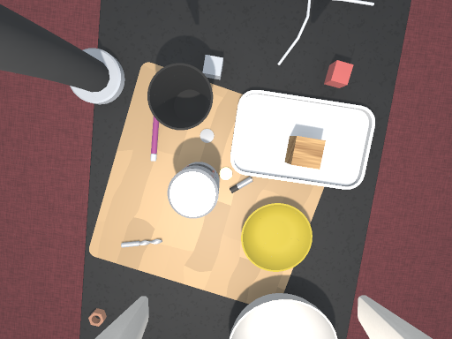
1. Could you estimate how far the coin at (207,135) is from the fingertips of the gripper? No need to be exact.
393 mm.
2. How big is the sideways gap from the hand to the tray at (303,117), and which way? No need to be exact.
Right: 124 mm.
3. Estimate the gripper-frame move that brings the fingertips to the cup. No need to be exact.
Left: 93 mm; up: 140 mm; forward: 380 mm.
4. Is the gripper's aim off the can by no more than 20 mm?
No.
